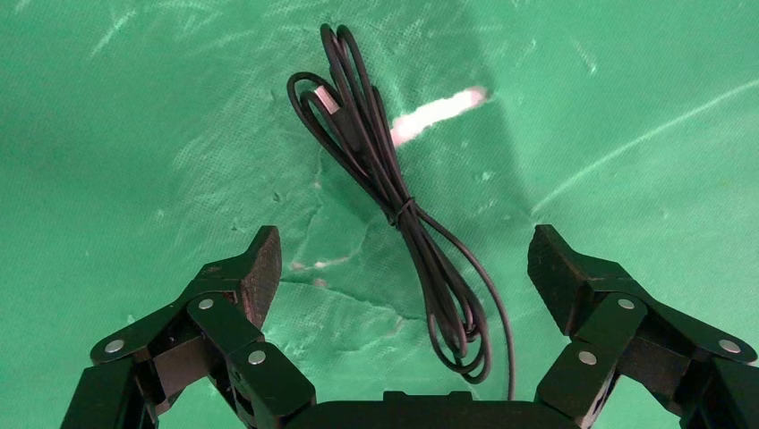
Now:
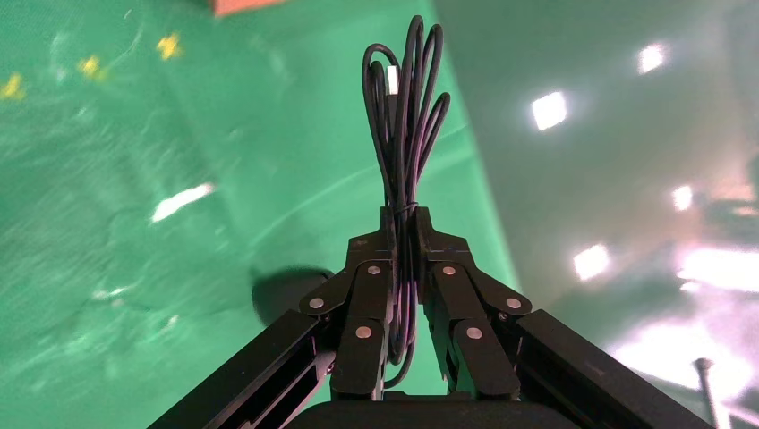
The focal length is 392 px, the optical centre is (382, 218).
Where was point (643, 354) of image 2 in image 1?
out of view
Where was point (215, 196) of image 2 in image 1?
[486, 110]
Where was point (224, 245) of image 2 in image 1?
[491, 202]
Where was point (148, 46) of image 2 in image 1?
out of view
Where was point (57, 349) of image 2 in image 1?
hidden
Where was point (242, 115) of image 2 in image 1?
out of view
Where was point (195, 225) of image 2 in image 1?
[449, 162]
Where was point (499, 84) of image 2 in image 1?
out of view
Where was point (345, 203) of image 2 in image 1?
[714, 140]
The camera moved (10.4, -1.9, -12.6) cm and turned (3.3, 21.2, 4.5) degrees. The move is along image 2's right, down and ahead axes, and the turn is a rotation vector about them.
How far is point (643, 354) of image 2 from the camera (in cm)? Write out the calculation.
In image 1: out of view, so can't triangulate
Depth by eye: about 55.6 cm
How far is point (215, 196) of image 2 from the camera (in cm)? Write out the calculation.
In image 1: (486, 110)
Lens distortion: small
With the camera's turn undone = (486, 110) rotated by (-3.3, -21.2, -4.5) degrees = (331, 135)
Parallax in x = 331 - 215 = 116 px
Pixels from centre = 331 - 382 = -51 px
Depth = (focal length * move right - pixels from centre * move ahead) / parallax = (392 * 10.4 - (-51) * (-12.6)) / 116 = (4076.8 - 642.6) / 116 = 3434.2 / 116 = 29.6 cm
